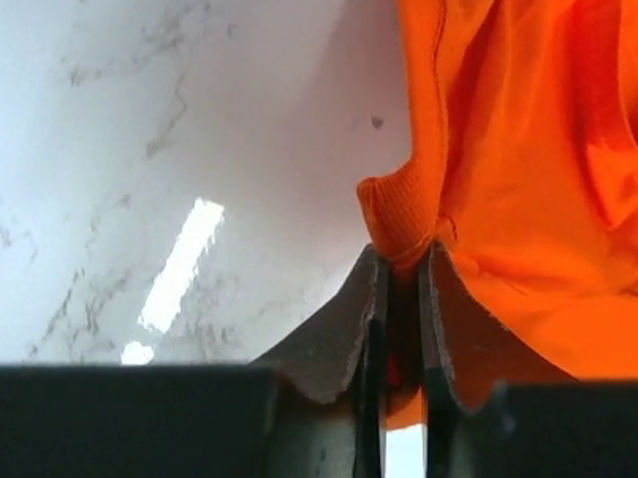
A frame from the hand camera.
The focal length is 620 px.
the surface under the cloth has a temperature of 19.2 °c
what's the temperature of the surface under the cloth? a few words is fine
19.2 °c
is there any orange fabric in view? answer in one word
yes
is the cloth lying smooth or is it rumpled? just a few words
rumpled, with folds
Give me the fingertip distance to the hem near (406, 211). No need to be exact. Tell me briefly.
The gap from the gripper tips to the hem near (406, 211) is around 24mm.
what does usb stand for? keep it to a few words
universal serial bus
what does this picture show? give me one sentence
a dark two-fingered gripper is pinching a piece of orange fabric over a white, marble-patterned surface.
